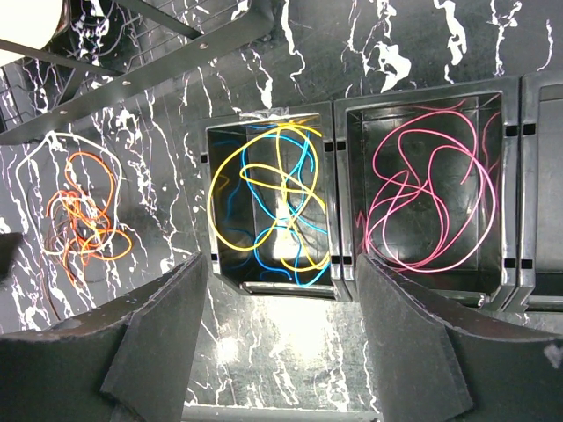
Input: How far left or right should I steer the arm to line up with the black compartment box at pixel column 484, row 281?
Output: 16.8 cm right.
